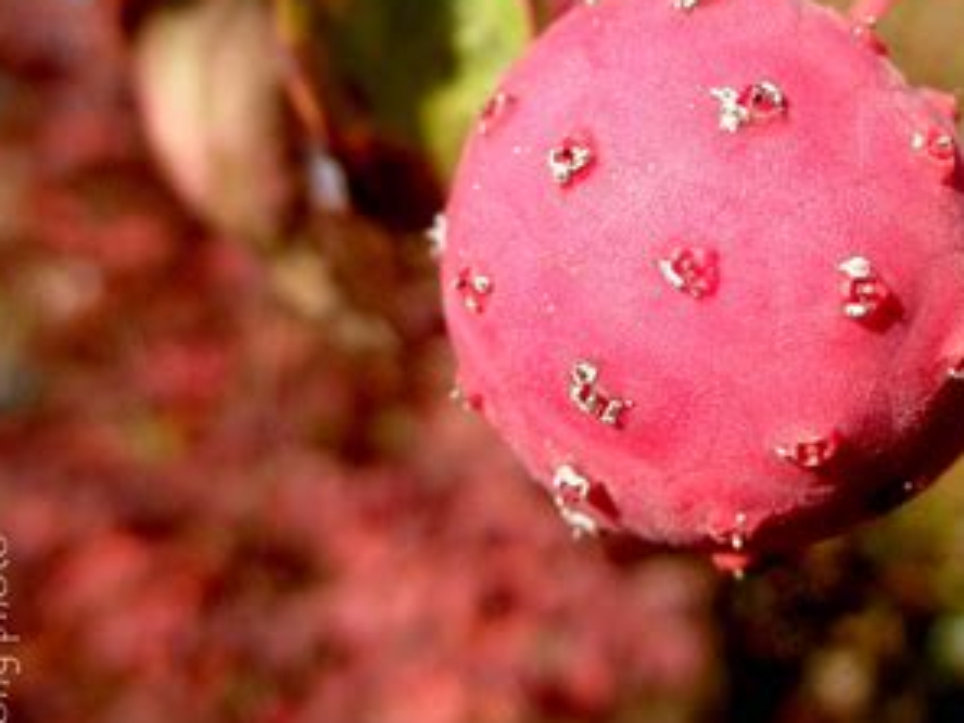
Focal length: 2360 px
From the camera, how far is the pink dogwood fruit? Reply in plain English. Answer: In camera coordinates, the pink dogwood fruit has a depth of 9.3 centimetres.
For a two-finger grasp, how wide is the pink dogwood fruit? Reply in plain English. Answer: Width-wise, the pink dogwood fruit comes in at 2.2 centimetres.
